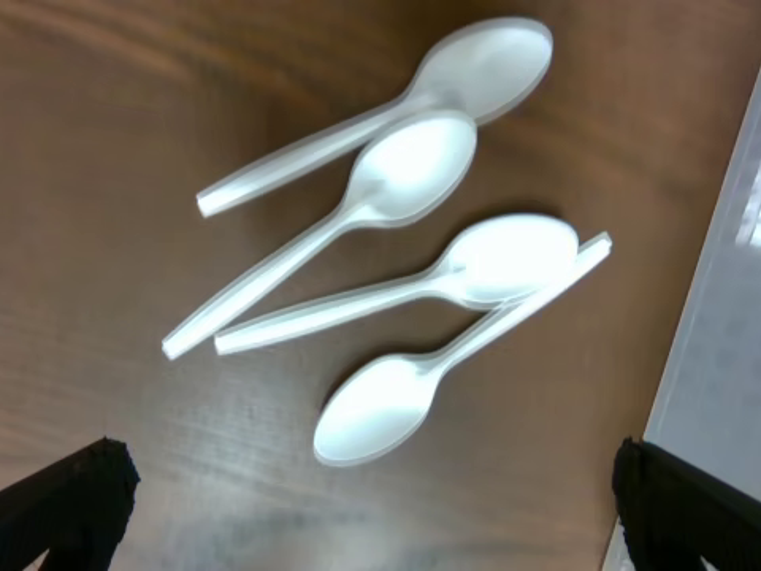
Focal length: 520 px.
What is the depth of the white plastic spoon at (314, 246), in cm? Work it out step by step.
Actual size ≈ 16.9 cm
Endpoints: (175, 358), (471, 121)
Size in the image = √((471 - 175)² + (358 - 121)²) = 379 px
Depth = focal length · actual size / size in the image = 520 · 16.9 / 379 = 23.2 cm
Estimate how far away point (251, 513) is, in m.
0.245
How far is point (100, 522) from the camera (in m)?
0.085
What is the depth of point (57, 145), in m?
0.223
